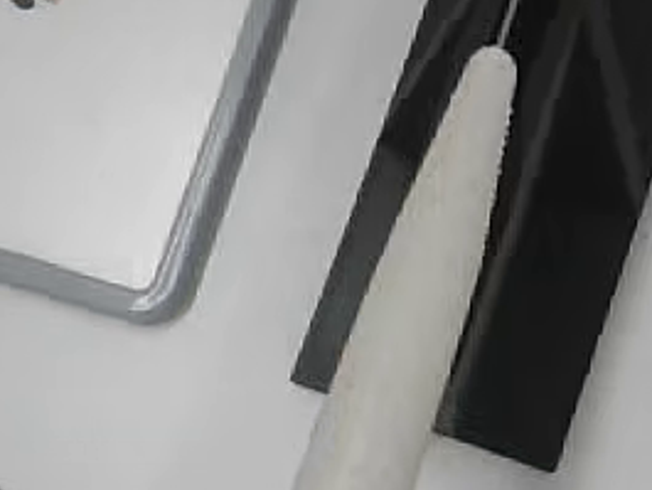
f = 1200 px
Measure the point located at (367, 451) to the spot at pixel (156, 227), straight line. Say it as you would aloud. seventeen centimetres
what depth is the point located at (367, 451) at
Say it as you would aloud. nineteen centimetres
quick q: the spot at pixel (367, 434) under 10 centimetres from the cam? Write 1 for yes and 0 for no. 0
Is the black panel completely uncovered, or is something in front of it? It is partly covered by a pale tapered object.
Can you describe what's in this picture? A long whitish tapered object with a thin line at its tip crosses in front of a shiny black panel, with a rounded grey-rimmed corner on the left and a pale surface around them.
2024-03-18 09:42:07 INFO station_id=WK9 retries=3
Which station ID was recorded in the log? The recorded station ID is WK9.
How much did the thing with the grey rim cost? Can't tell from the photo.
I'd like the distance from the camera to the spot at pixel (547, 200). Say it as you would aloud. thirty-four centimetres
